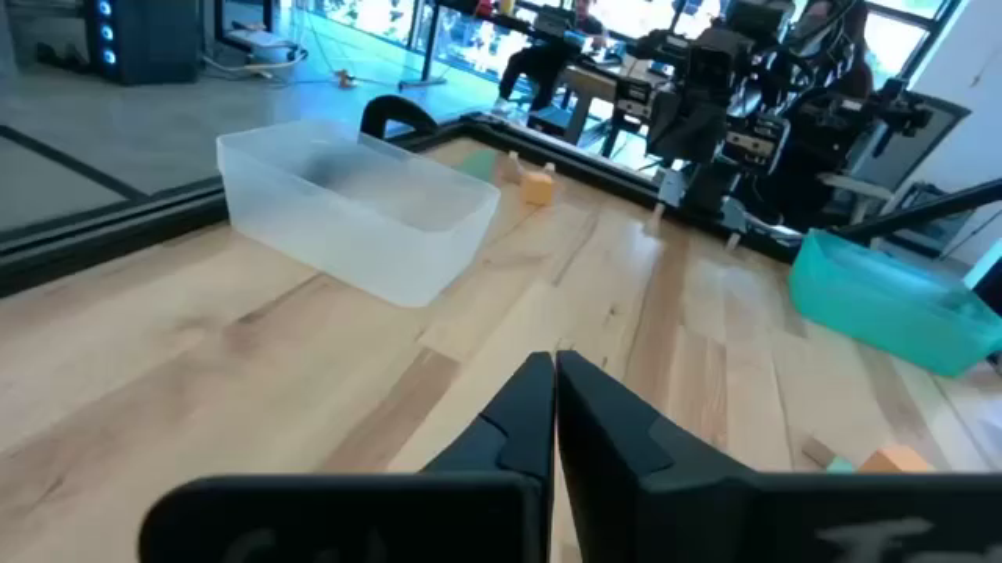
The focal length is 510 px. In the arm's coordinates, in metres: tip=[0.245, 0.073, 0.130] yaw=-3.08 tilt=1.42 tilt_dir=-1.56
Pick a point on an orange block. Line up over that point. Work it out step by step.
Orange block: pixel (896, 459)
Going straight down, the gripper lands: below the image
Error right in the image ≈ 0.256 m
Error up in the image ≈ 0.121 m
Image right, in the arm's axes = (cos(yaw), sin(yaw)) = (cos(-3.08), sin(-3.08)) = (-0.998, -0.062)
Image up, in the arm's axes = (-sin(yaw), cos(yaw)) = (0.062, -0.998)
Move = error right × image right + error up × image up = 0.256 × (-0.998, -0.062) + 0.121 × (0.062, -0.998) = (-0.248, -0.137) m
Target = tip + move = (0.245, 0.073) + (-0.248, -0.137) = (-0.003, -0.064) m
Distance to move = √((-0.248)² + (-0.137)²) = 0.283 m
Lined up to begin with (within 0.02 m)? 0.283 ≥ 0.02, so no
